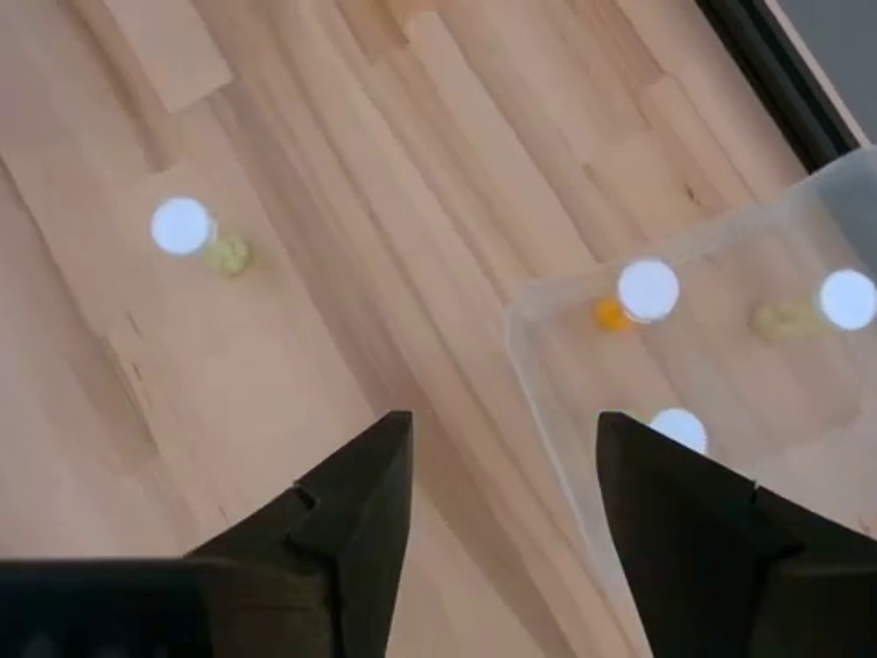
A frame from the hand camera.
- sensor-to-white cap at (649, 284) distance (centimetres): 26
- the white cap at (649, 284) aperture needed (centimetres): 3
